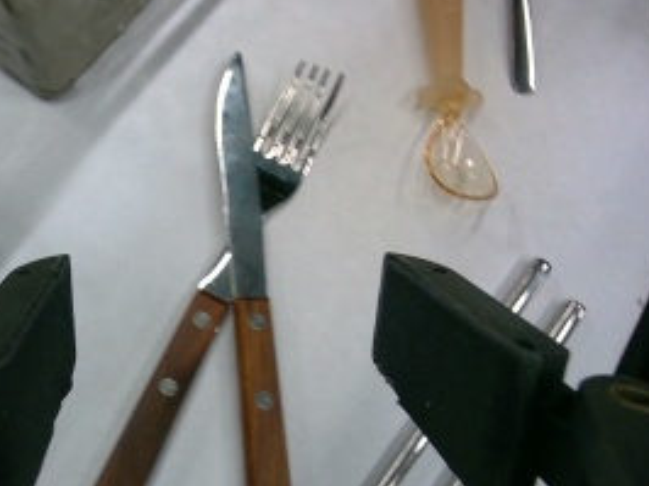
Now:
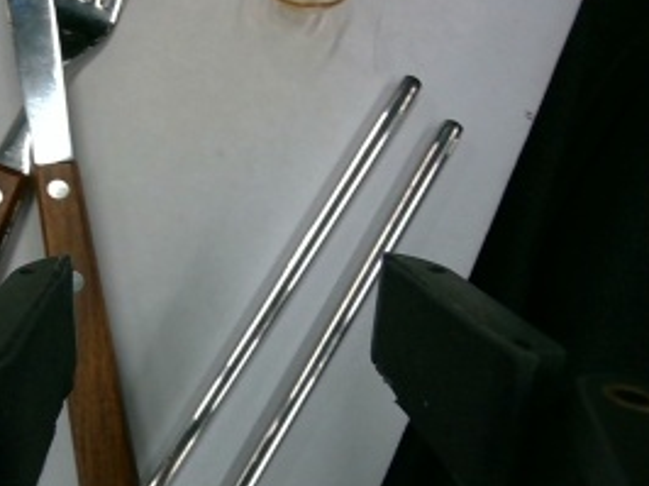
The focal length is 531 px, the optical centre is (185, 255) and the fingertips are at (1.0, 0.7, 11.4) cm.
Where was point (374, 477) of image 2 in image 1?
out of view
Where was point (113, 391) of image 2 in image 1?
out of view
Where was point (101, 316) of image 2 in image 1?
[281, 433]
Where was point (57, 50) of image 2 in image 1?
[256, 200]
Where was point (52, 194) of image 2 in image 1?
[251, 324]
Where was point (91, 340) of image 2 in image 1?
[274, 452]
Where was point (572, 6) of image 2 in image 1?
out of view
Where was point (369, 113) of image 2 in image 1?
[503, 284]
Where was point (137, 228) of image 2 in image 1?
[309, 358]
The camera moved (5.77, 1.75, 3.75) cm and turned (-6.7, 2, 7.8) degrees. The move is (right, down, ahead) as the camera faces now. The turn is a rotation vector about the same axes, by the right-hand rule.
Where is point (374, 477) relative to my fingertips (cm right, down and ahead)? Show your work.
Match in image 1: out of view, so can't triangulate
Depth by eye ≈ 15.5 cm
Right of the camera = (x − centre x) × depth / focal length = (374 − 185) × 15.5 / 531 = 5.5 cm
Down from the camera = (y − centre y) × depth / focal length = (477 − 255) × 15.5 / 531 = 6.5 cm
Offset = (right, down, depth) − fingertips = (5.5, 6.5, 15.5) − (1.0, 0.7, 11.4) = (4.5, 5.8, 4.1) cm
Would closing now pinch that exact spot? no
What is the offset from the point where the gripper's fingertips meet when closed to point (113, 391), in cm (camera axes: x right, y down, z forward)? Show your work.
Match in image 1: out of view, so can't triangulate
Depth by eye ≈ 14.8 cm
Right of the camera = (x − centre x) × depth / focal length = (113 − 185) × 14.8 / 531 = -2.0 cm
Down from the camera = (y − centre y) × depth / focal length = (391 − 255) × 14.8 / 531 = 3.8 cm
Offset = (right, down, depth) − fingertips = (-2.0, 3.8, 14.8) − (1.0, 0.7, 11.4) = (-3.0, 3.1, 3.4) cm
Would closing now pinch that exact spot? no
